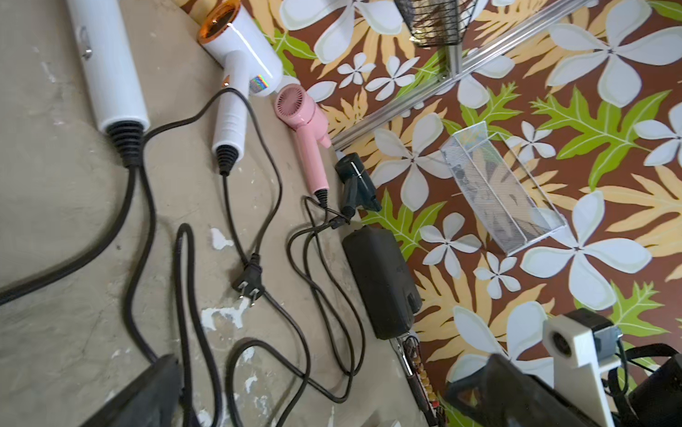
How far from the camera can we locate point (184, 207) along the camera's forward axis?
27.1 cm

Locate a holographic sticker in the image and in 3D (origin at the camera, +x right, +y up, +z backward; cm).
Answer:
(259,82), at (-12.3, 18.5, -45.4)

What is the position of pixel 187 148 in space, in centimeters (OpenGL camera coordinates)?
(-15.5, 6.2, -30.5)

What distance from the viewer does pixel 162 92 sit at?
0.305 m

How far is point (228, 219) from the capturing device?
0.319 m

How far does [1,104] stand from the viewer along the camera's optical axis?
173 millimetres

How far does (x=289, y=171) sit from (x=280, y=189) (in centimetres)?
9.9

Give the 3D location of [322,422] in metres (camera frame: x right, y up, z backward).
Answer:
(-0.020, -0.202, -0.328)

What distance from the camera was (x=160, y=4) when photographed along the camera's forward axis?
1.211 feet

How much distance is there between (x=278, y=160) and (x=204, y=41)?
183 mm

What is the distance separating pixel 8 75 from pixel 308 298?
331mm

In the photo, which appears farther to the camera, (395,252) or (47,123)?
(395,252)

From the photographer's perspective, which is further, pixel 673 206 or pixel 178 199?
pixel 673 206

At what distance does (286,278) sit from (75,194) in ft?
0.747

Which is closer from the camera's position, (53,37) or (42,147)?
(42,147)

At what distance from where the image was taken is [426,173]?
84.9 cm

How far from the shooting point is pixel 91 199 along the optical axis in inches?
7.84

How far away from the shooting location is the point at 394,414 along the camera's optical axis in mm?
502
